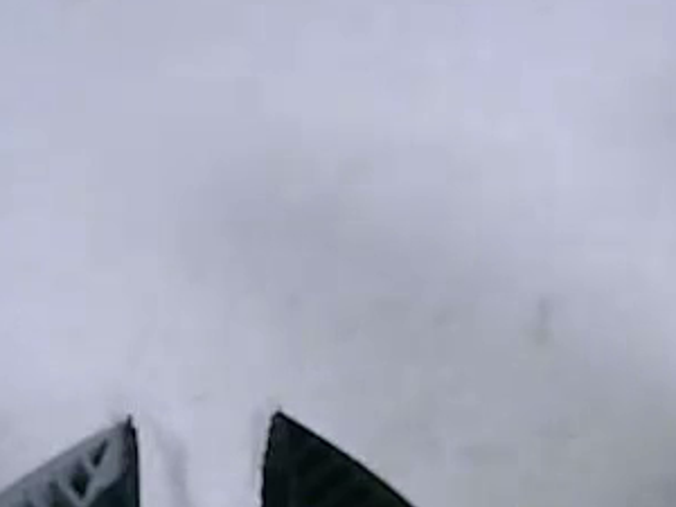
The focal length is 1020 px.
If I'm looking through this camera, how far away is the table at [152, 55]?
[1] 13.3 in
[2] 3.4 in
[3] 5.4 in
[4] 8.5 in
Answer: 1
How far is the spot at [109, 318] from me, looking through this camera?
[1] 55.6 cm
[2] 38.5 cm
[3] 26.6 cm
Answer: 3
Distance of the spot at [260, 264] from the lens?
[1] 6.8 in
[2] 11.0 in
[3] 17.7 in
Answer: 2
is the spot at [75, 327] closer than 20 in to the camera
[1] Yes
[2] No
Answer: 1
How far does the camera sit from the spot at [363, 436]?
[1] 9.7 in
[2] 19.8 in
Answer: 1
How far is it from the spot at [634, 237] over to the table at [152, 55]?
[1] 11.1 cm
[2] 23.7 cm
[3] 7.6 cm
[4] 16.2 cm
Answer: 4
